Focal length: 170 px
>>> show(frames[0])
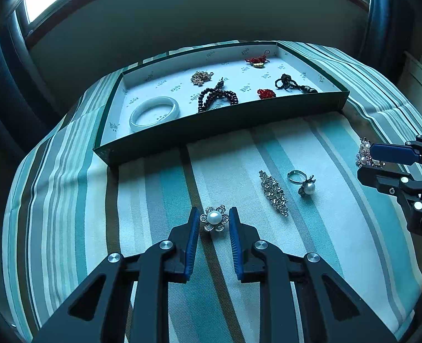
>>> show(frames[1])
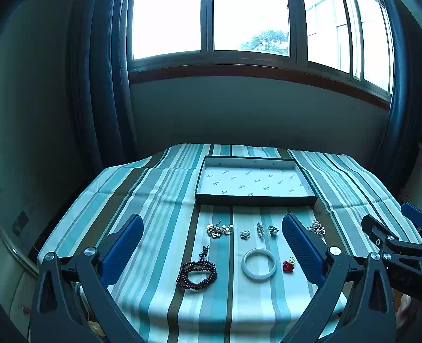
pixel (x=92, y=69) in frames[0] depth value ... 20.4 inches
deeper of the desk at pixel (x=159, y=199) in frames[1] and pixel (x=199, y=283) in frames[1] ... the desk at pixel (x=159, y=199) in frames[1]
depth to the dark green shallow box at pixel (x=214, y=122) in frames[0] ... 6.4 inches
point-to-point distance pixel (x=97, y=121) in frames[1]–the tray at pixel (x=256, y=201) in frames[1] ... 33.8 inches
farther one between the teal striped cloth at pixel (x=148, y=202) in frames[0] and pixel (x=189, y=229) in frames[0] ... the teal striped cloth at pixel (x=148, y=202) in frames[0]
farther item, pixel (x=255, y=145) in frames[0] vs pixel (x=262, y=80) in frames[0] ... pixel (x=262, y=80) in frames[0]
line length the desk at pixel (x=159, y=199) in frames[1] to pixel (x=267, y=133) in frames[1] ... 30.6 inches
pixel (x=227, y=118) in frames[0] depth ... 6.4 inches
